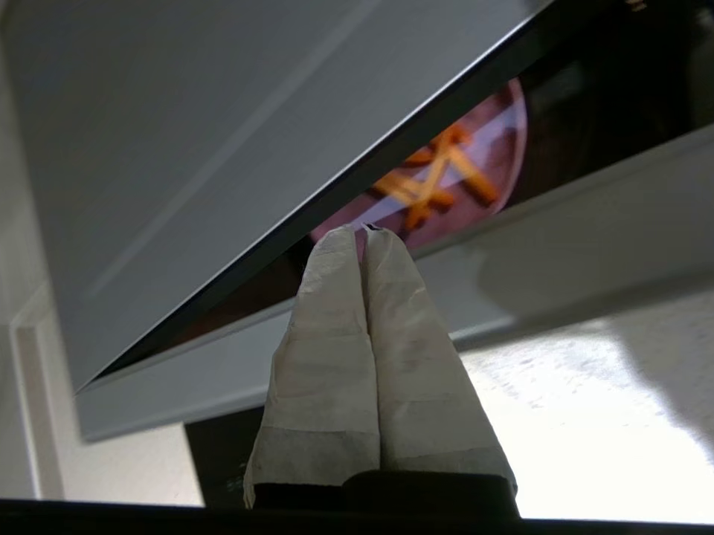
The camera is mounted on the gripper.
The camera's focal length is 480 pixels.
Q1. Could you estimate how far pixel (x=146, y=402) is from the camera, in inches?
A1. 8.4 inches

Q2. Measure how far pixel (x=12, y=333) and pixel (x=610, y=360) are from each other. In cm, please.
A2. 113.5 centimetres

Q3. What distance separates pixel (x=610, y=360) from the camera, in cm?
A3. 36.0 centimetres

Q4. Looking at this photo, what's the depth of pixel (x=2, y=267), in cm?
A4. 77.7 centimetres

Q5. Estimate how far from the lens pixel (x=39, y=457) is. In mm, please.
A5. 903 millimetres

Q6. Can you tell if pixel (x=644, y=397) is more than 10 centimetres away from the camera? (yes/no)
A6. yes

